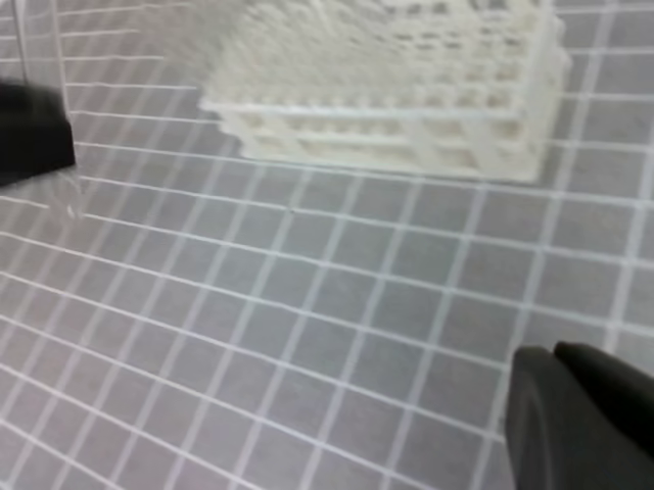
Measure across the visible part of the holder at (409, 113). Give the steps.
Actual size ≈ 25.5 cm
Edges: (202, 91), (563, 91)
Size in the image = 563 − 202 = 361 px
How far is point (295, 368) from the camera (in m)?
0.402
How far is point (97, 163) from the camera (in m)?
0.588
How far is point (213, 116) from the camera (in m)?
0.550
